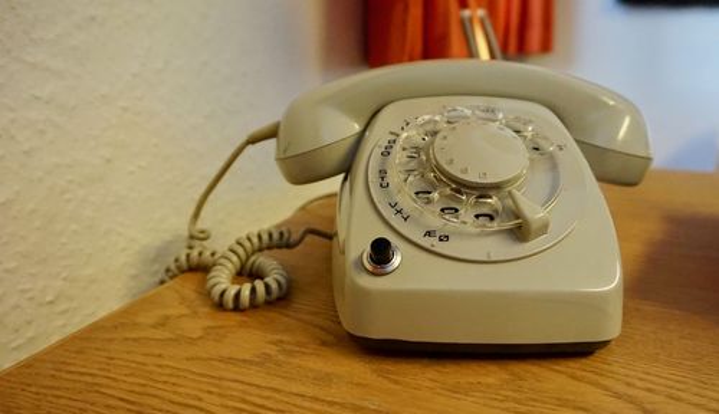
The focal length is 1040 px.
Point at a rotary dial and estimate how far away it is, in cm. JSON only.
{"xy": [472, 178], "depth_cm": 58.9}
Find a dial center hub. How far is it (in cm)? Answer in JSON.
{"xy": [481, 154], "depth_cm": 60.2}
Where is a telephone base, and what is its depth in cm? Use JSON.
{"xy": [481, 347], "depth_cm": 55.4}
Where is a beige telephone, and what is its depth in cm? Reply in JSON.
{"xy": [458, 207], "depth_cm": 58.8}
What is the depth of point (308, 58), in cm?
88.7
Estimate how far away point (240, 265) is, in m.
0.68
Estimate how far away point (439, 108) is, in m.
0.66
